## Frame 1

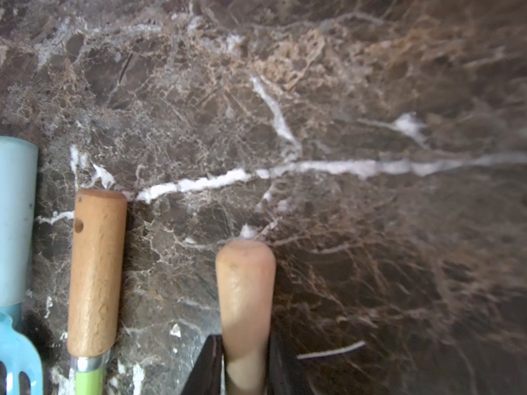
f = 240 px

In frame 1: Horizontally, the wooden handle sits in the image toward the left.
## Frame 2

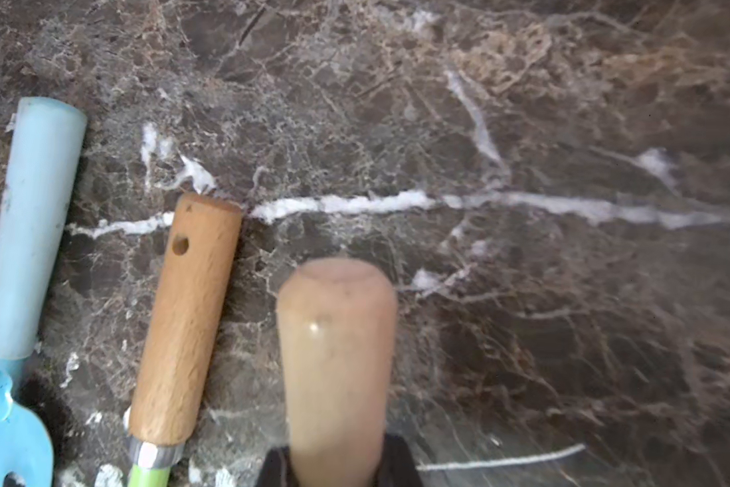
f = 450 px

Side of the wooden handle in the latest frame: left.
